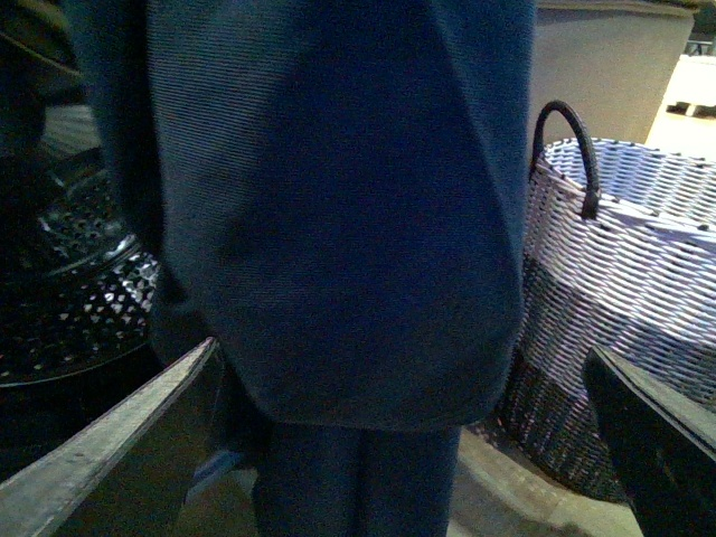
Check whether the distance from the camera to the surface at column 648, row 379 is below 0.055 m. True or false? False
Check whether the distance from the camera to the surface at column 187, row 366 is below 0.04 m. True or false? False
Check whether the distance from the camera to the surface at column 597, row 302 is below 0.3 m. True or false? False
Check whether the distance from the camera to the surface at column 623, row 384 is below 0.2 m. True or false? True
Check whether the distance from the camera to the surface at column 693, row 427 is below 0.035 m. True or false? False
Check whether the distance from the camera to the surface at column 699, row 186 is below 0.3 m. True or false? False
